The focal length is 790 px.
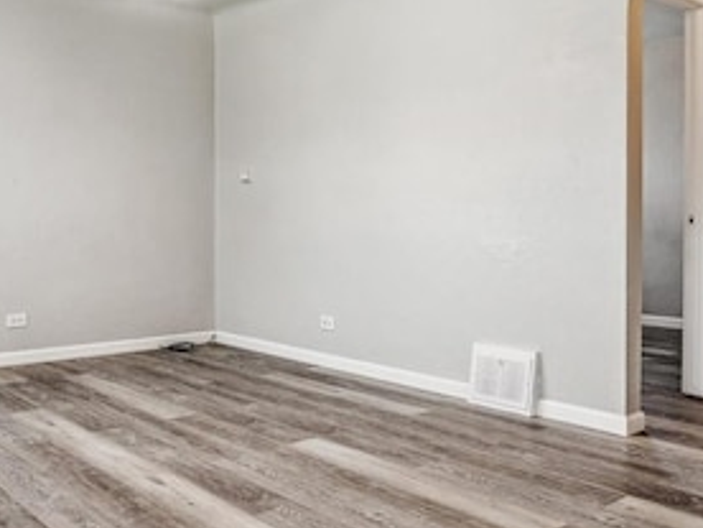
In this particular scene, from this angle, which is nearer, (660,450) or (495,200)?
(660,450)

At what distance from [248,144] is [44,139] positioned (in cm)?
154

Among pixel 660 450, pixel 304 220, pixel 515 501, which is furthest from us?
pixel 304 220

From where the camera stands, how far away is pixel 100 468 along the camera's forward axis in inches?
132

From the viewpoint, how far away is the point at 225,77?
6.39 metres

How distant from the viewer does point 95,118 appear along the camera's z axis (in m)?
5.85

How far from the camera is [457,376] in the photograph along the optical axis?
4731 millimetres

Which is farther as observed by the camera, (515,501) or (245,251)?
(245,251)

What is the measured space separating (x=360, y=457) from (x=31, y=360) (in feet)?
10.3

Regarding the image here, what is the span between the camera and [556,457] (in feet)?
11.8

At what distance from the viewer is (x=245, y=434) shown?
12.7 feet

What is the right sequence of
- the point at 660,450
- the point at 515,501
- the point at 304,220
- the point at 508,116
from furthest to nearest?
the point at 304,220, the point at 508,116, the point at 660,450, the point at 515,501

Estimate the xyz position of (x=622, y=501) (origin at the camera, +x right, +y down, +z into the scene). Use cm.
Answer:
(102, 89, 306)

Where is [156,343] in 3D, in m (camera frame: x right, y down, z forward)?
(-1.56, 0.62, 6.25)

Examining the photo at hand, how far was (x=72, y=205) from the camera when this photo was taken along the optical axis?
19.0 feet

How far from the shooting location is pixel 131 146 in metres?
6.07

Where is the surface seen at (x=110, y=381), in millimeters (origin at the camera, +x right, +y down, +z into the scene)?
(-1562, 752, 5050)

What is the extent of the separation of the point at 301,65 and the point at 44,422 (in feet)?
10.0

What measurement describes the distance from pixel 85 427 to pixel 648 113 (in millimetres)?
6070

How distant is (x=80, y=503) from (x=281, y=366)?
107 inches

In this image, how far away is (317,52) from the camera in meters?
5.55

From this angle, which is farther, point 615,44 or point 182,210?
point 182,210

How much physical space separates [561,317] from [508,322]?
346mm
